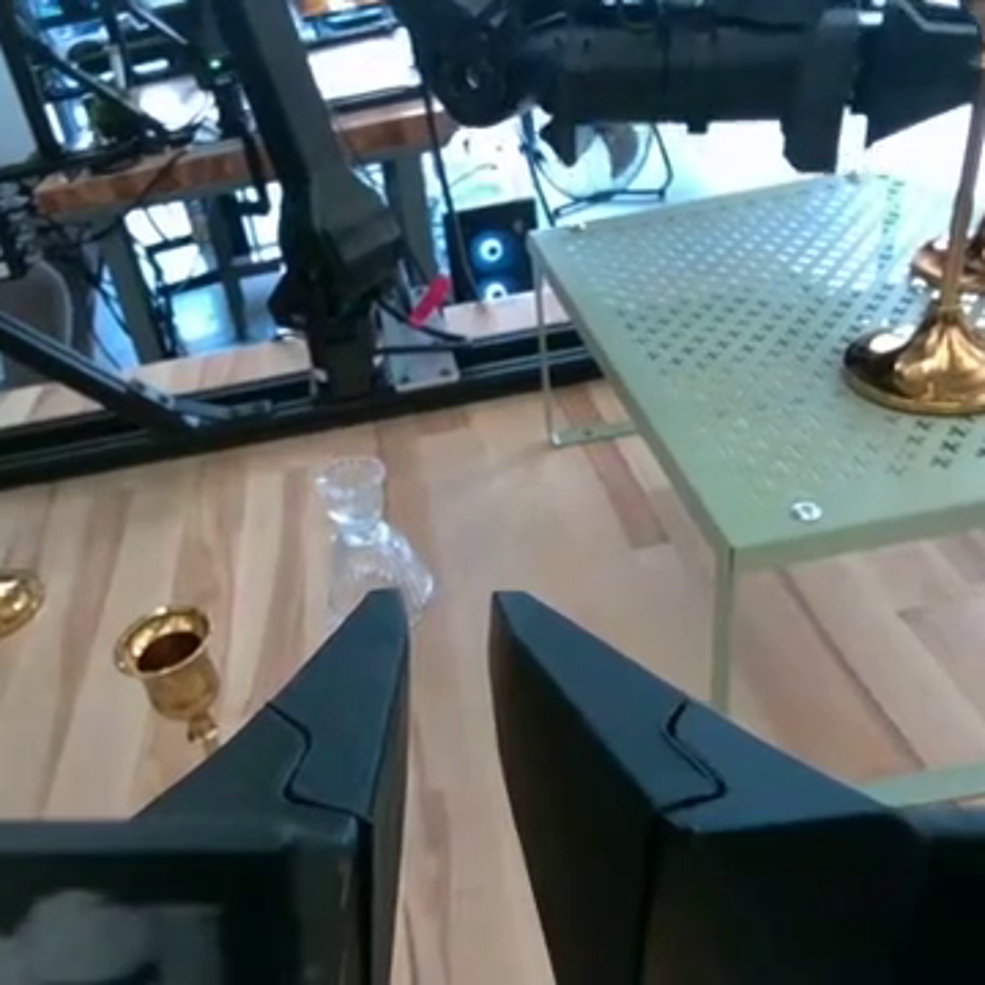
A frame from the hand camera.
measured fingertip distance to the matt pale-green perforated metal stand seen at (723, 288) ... 389mm
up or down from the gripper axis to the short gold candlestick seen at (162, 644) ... down
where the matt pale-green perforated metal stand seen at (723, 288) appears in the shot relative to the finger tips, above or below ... above
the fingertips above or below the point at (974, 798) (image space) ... above
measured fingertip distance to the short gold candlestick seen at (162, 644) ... 208mm
